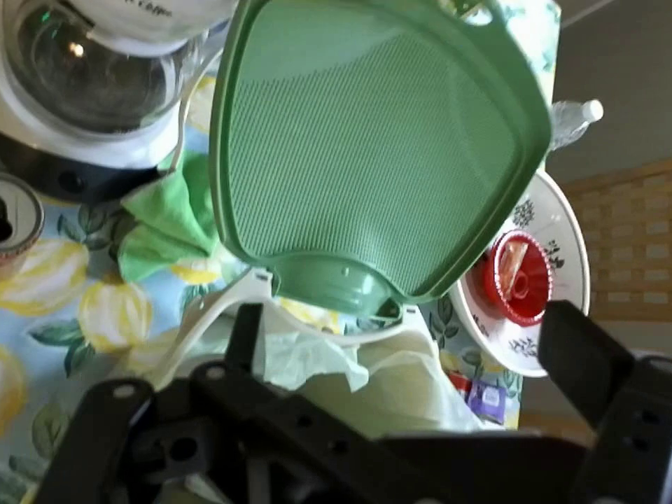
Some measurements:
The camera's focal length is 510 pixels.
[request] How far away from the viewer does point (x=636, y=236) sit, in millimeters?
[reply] 1177
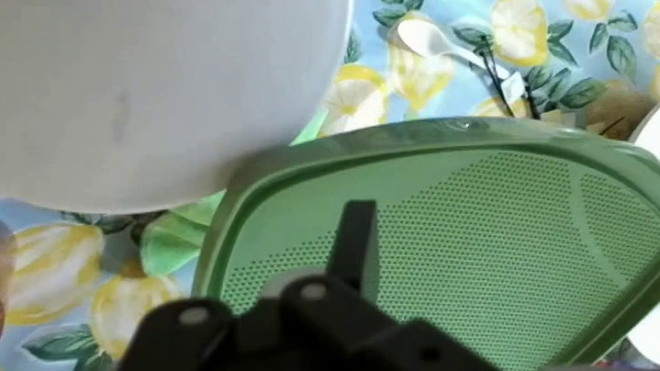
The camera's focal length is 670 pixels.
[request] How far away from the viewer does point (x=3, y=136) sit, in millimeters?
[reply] 219
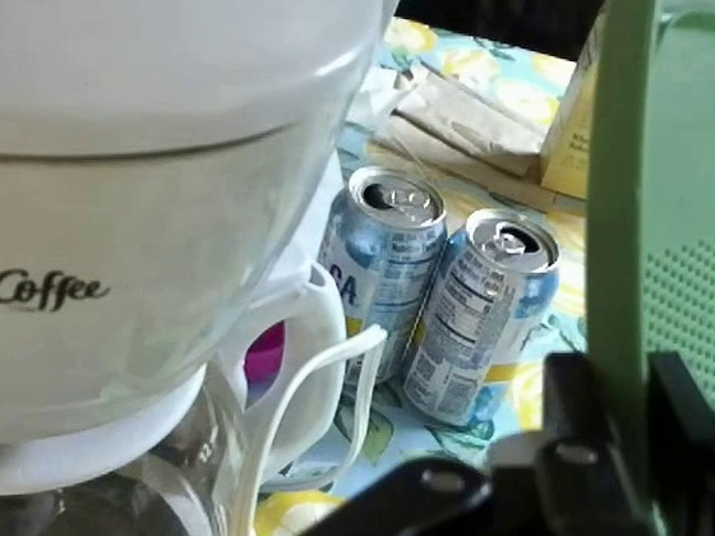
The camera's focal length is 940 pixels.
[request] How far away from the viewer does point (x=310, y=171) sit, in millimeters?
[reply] 201
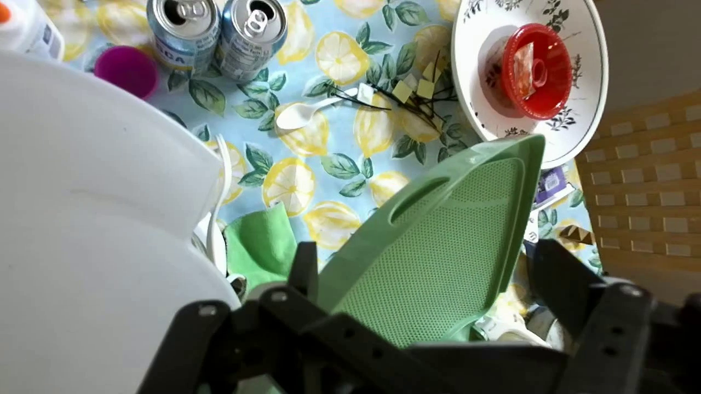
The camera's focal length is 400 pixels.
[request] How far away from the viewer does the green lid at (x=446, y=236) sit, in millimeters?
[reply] 315
